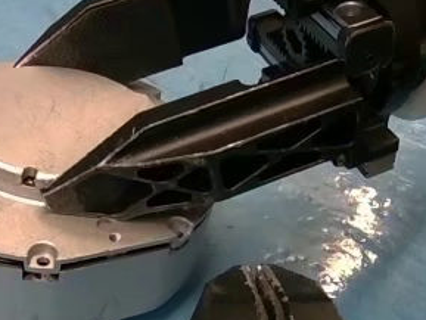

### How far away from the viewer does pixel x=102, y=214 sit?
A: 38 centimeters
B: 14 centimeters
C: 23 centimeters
B

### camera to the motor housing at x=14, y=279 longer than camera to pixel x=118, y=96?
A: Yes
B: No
B

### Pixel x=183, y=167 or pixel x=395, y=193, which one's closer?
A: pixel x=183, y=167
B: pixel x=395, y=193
A

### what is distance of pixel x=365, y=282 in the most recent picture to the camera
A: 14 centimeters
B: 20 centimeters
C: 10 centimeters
B

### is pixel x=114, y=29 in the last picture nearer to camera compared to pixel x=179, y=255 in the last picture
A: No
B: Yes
A

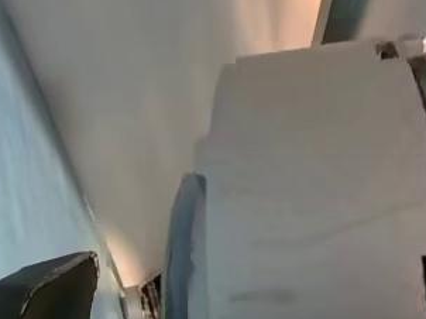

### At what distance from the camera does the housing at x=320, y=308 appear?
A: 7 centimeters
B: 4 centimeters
A

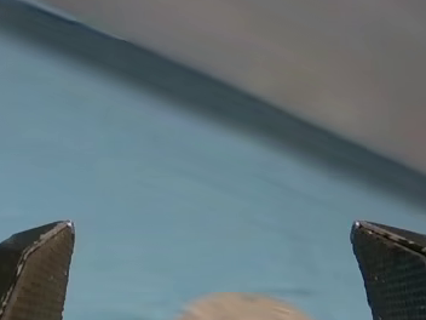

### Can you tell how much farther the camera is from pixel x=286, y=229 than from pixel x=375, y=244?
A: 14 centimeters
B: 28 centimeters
B

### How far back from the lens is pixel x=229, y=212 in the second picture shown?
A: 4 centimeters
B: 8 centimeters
B

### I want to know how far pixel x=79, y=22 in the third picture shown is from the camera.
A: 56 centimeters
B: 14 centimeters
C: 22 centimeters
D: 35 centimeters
A

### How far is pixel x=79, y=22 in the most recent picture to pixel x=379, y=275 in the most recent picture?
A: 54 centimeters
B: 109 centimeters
A

